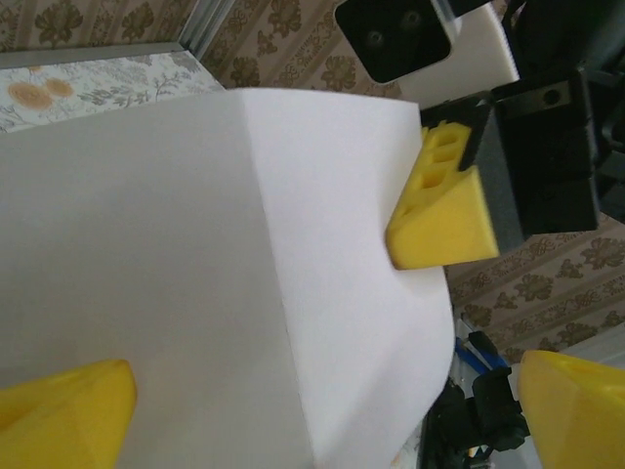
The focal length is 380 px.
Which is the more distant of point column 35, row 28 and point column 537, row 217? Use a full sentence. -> Between point column 35, row 28 and point column 537, row 217, the object deeper in the scene is point column 35, row 28.
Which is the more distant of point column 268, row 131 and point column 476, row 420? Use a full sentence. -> Between point column 268, row 131 and point column 476, row 420, the object deeper in the scene is point column 476, row 420.
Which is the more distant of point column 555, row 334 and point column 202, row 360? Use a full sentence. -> Between point column 555, row 334 and point column 202, row 360, the object deeper in the scene is point column 555, row 334.
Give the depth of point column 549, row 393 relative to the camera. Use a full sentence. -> Point column 549, row 393 has a depth from the camera of 3.2 in.
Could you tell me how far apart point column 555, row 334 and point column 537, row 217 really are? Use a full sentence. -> The Euclidean distance from point column 555, row 334 to point column 537, row 217 measures 29.9 in.
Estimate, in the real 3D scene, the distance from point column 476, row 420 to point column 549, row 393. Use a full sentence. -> A string stretched from point column 476, row 420 to point column 549, row 393 would measure 20.9 in.
